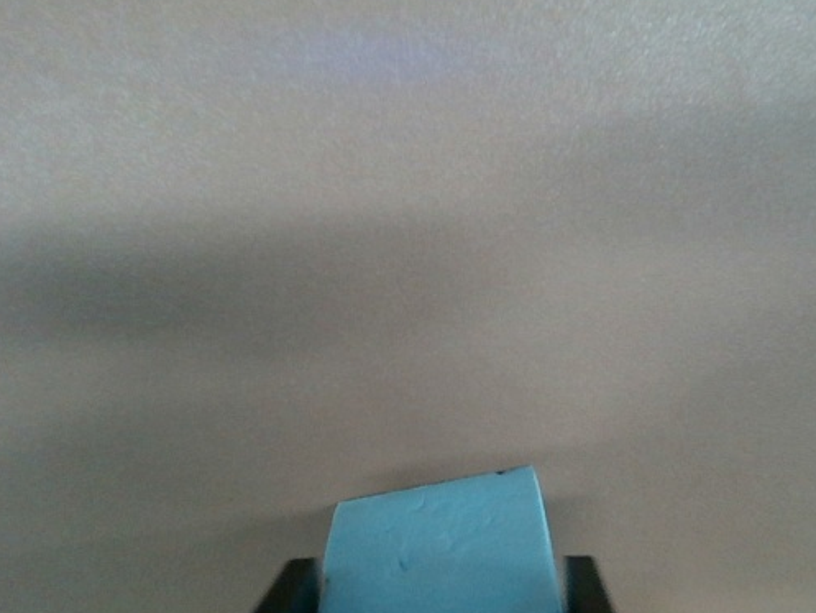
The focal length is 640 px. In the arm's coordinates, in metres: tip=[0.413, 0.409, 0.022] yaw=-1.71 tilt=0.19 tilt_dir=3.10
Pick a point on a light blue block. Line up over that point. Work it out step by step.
Light blue block: at (432, 585)
Where the gripper would land: (443, 580)
Gap right in the picture ≈ -0.002 m
Gap up in the picture ≈ 0.010 m
Picture right, in the arm's axes = (cos(yaw), sin(yaw)) = (cos(-1.71), sin(-1.71)) = (-0.139, -0.990)
Picture up, in the arm's axes = (-sin(yaw), cos(yaw)) = (0.990, -0.139)
Move = gap right × picture right + gap up × picture up = -0.002 × (-0.139, -0.990) + 0.010 × (0.990, -0.139) = (0.010, 0.001) m
Goal = tip + move = (0.413, 0.409) + (0.010, 0.001) = (0.423, 0.410) m
Distance to move = √(0.010² + 0.001²) = 0.010 m
Lined up before the move (within 0.02 m)? 0.010 < 0.02, so yes
